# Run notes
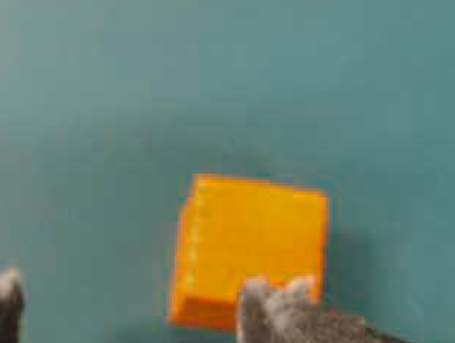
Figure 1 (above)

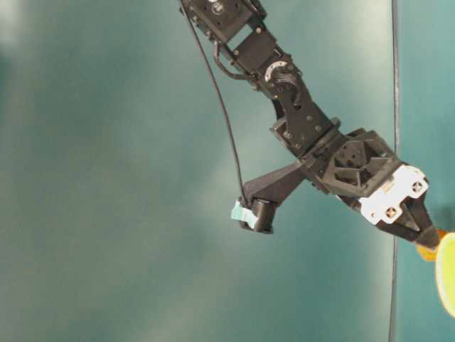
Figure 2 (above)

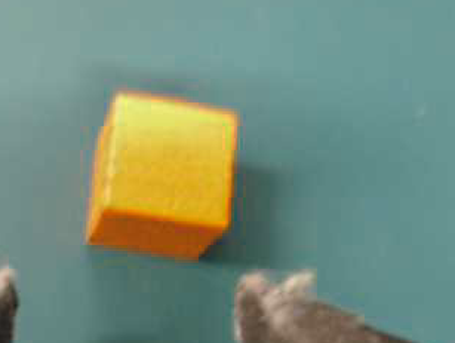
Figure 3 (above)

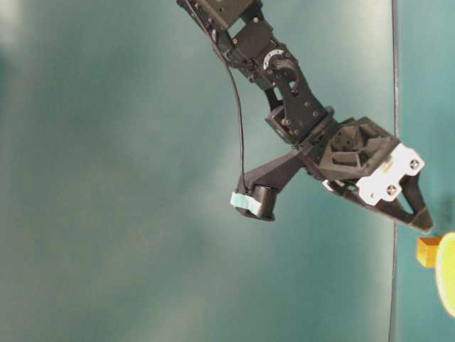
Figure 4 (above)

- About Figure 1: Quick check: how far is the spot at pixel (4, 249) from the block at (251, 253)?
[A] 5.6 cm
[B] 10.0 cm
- A
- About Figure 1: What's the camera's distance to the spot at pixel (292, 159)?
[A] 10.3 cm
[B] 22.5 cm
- B
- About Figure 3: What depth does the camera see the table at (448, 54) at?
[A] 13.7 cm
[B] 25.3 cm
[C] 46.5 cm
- B
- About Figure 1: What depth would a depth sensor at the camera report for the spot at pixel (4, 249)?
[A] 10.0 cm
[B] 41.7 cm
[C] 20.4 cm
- C
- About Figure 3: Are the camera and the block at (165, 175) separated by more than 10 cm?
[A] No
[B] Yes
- B
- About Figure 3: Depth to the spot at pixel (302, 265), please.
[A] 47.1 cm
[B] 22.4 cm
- B
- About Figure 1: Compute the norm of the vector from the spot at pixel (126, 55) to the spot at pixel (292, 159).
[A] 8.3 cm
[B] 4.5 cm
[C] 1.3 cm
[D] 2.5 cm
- B
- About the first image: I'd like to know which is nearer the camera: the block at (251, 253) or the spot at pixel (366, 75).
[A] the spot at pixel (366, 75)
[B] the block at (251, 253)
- B
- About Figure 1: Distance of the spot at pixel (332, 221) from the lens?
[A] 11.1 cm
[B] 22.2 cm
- B
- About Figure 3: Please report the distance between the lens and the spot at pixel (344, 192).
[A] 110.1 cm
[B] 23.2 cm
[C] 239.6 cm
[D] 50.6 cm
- B
